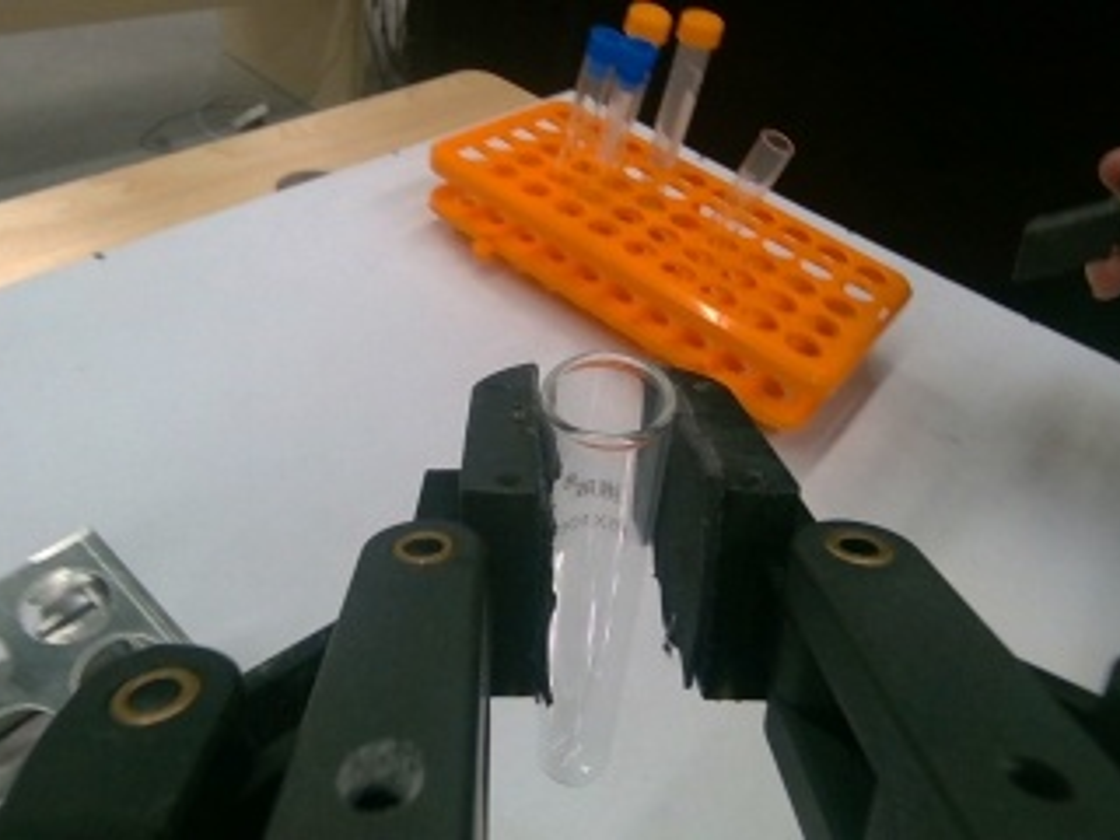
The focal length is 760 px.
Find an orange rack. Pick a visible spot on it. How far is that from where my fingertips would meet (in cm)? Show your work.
Where the fingertips would meet: pixel (585, 433), depth ≈ 11.2 cm
Orange rack: pixel (736, 292), depth ≈ 35.9 cm
Ahead = object depth - fingertip depth = 35.9 - 11.2 = 24.7 cm
Right of the fingertips ≈ 9.4 cm
Down from the fingertips ≈ -6.3 cm
Distance = √(ahead² + right² + down²) = √(24.7² + 9.4² + (-6.3)²) = 27.2 cm
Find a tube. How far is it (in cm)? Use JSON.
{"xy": [607, 393], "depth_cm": 10.9}
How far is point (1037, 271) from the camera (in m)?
0.315
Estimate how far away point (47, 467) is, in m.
0.285
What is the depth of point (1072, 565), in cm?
33.5
